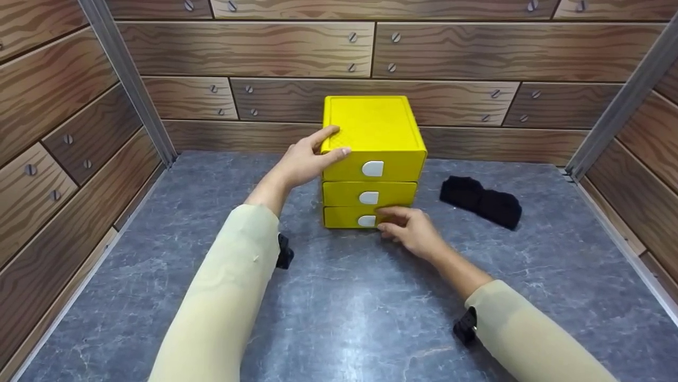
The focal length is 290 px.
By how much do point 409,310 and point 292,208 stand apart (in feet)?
1.118

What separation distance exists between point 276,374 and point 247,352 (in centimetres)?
6.0

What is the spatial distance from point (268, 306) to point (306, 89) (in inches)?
19.87

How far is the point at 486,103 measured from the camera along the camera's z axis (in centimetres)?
72.0

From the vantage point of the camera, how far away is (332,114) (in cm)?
59.3

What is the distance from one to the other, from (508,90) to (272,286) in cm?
70.2

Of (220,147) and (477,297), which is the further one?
(220,147)

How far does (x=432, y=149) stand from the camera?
2.689 feet

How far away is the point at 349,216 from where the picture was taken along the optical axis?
0.624 m

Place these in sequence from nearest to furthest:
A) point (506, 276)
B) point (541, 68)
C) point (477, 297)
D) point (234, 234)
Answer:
point (234, 234), point (477, 297), point (506, 276), point (541, 68)

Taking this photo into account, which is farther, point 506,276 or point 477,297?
point 506,276

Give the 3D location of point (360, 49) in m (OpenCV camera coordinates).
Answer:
(0.074, -0.306, 0.652)

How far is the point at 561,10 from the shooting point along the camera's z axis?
1.890 ft

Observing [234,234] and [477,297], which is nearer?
[234,234]

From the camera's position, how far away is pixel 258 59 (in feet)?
2.251

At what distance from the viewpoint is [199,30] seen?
0.643 m

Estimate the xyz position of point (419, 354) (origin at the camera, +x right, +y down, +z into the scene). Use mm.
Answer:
(151, 280, 475)

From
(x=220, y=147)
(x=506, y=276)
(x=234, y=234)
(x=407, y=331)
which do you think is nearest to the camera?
(x=234, y=234)

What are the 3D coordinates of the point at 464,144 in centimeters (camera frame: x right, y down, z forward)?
(37.9, -11.2, 80.1)

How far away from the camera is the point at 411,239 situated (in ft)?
1.749

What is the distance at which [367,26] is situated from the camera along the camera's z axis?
62.1cm

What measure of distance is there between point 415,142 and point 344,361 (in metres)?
0.390

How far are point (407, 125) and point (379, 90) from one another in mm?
201
